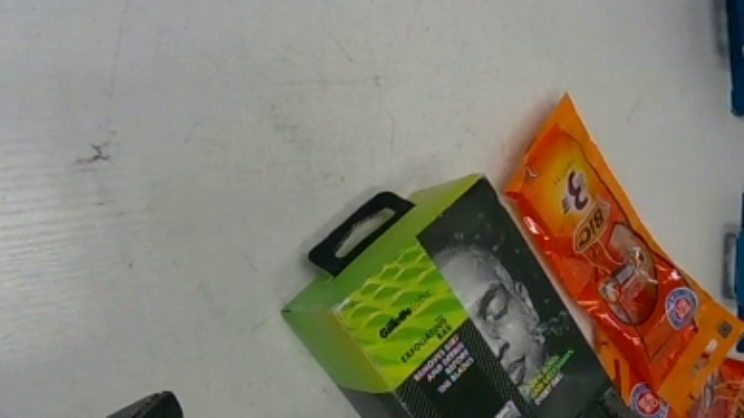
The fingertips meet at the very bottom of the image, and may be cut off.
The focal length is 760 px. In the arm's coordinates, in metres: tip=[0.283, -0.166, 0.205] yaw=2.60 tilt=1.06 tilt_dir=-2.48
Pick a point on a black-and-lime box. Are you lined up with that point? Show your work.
Black-and-lime box: pixel (438, 323)
Spot straight below the gripper: (157, 387)
Offset right in the picture ≈ 0.101 m
Offset up in the picture ≈ 0.028 m
Picture right, in the arm's axes = (cos(yaw), sin(yaw)) = (cos(2.60), sin(2.60)) = (-0.857, 0.516)
Picture up, in the arm's axes = (-sin(yaw), cos(yaw)) = (-0.516, -0.857)
Move = offset right * picture right + offset up * picture up = 0.101 * (-0.857, 0.516) + 0.028 * (-0.516, -0.857) = (-0.101, 0.028) m
Goal = tip + move = (0.283, -0.166) + (-0.101, 0.028) = (0.182, -0.138) m
Length of the move = sqrt((-0.101)^2 + 0.028^2) = 0.105 m
Lined up (within 0.02 m)? 0.105 >= 0.02, so no
